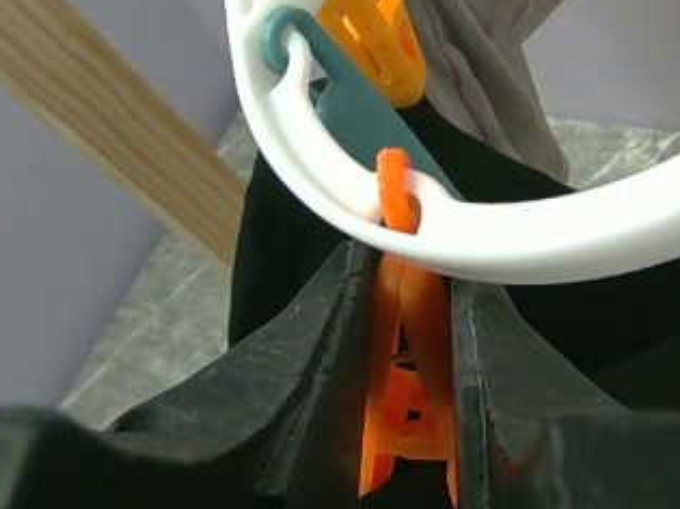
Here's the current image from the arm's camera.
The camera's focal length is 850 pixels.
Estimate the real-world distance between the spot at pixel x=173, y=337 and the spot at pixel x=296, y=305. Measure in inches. 26.5 inches
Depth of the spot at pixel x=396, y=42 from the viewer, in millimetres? 173 millimetres
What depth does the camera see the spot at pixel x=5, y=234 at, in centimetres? 74.8 centimetres
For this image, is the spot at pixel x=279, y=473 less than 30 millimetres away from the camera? No
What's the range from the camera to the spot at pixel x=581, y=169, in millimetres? 649 millimetres
